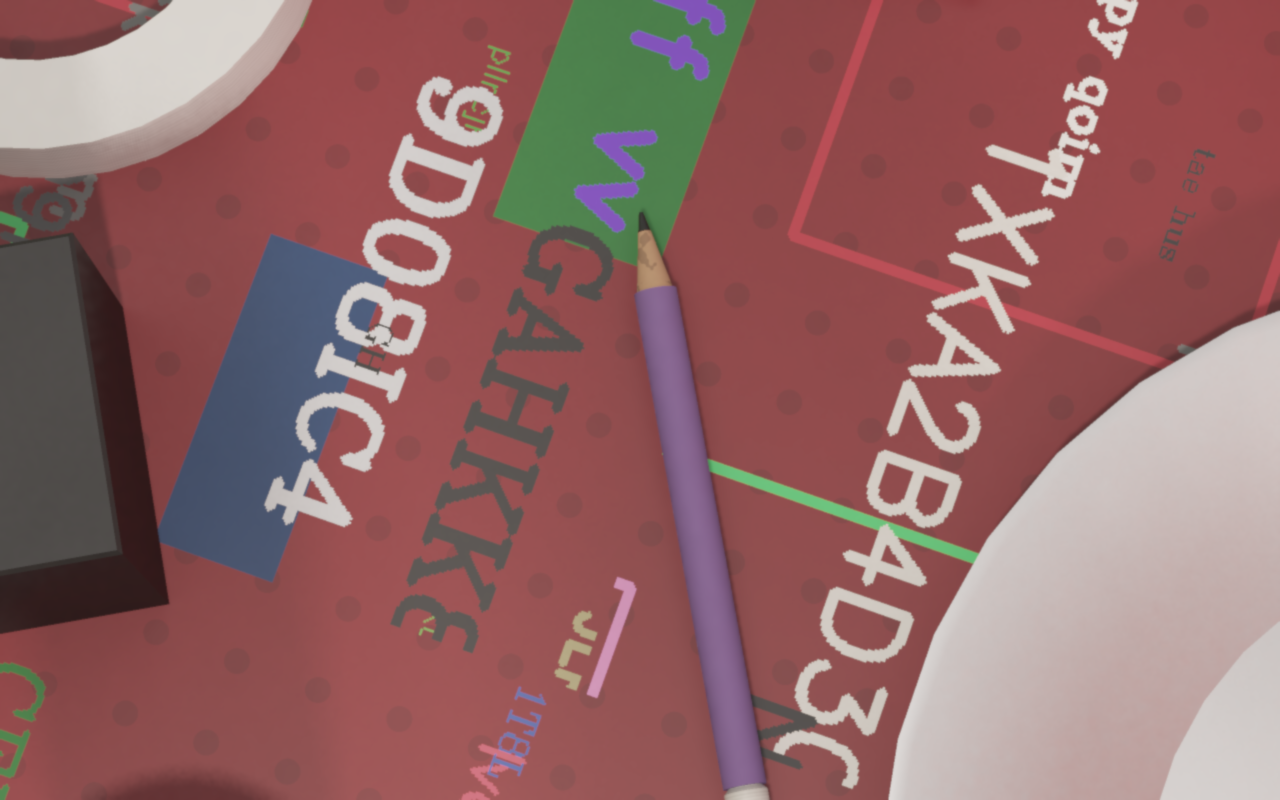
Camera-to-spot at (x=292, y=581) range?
Around 79.9 cm.
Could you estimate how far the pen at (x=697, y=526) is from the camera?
Around 79.1 cm.
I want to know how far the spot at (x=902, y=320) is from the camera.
Around 80.6 cm.
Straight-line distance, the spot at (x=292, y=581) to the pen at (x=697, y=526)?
Around 7.9 cm.
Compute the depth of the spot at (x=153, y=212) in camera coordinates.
Around 81.3 cm.
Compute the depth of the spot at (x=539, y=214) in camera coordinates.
Around 81.1 cm.
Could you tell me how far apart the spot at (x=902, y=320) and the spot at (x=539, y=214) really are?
Around 7.4 cm.
